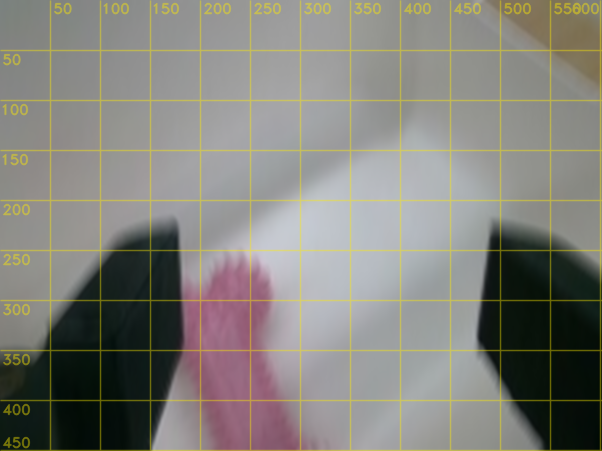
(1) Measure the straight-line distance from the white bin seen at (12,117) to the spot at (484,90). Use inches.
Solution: around 8.2 in
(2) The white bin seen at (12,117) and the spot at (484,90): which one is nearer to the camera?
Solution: the white bin seen at (12,117)
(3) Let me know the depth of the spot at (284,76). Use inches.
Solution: around 11.4 in
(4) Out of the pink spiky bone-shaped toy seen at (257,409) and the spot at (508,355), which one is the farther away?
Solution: the pink spiky bone-shaped toy seen at (257,409)
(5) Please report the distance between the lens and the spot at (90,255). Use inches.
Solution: around 10.4 in
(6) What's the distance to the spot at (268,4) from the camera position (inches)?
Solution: around 9.8 in
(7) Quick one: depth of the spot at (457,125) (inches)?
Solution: around 12.2 in
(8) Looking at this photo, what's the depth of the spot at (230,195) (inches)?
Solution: around 11.6 in
